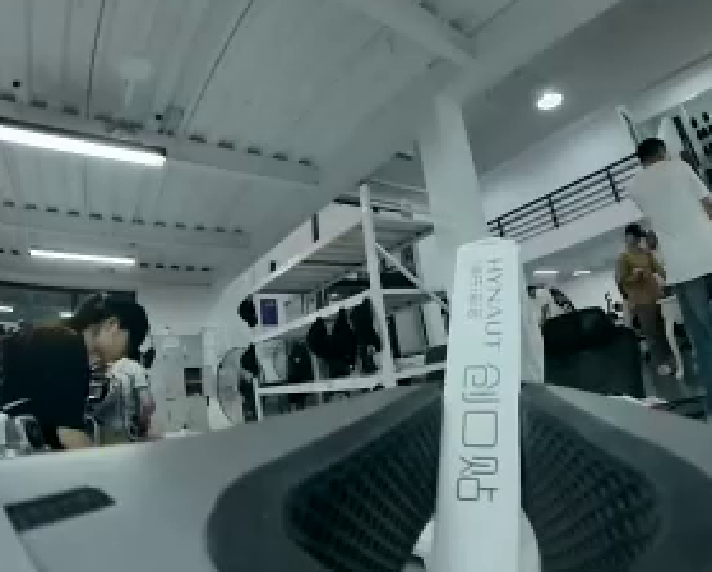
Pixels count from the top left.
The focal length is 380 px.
The point at (358,266) lies at roughly 3.11 m from the camera.
From where the picture was taken, the point at (590,131) is about 6.64 m away.
In camera coordinates, the point at (475,90) has a depth of 2.19 m.
Relative to the camera, the point at (317,248) sits at a depth of 2.55 m.
